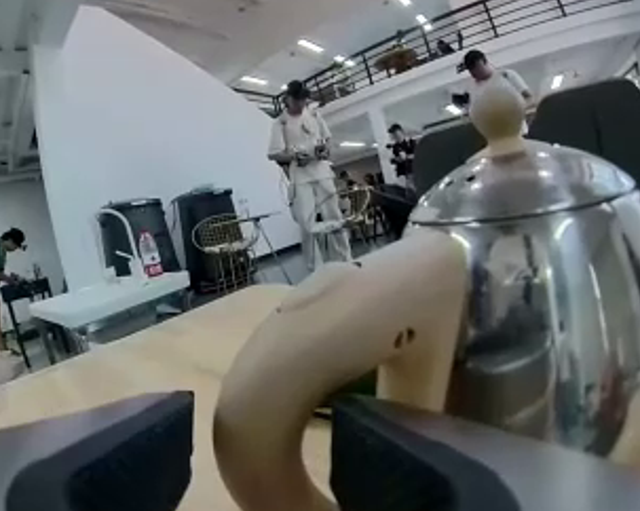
Compare the depth of the spot at (358, 93) and the spot at (83, 89); which is closer to the camera? Answer: the spot at (83, 89)
Which is closest to the camera between the spot at (391, 87) and the spot at (81, 20)? Answer: the spot at (81, 20)
What distance is the spot at (224, 169) from the camera at? Answer: about 3.81 m
What depth does the camera see the spot at (106, 34) at? Answer: about 2.45 m
Is the spot at (199, 383) more than 0.85 m from where the picture was taken? Answer yes or no. Answer: no
Work out how far the spot at (83, 89) is from the spot at (81, 20). Answer: about 0.91 m
The spot at (224, 169) to the spot at (358, 93), how far? Answer: about 3.73 m
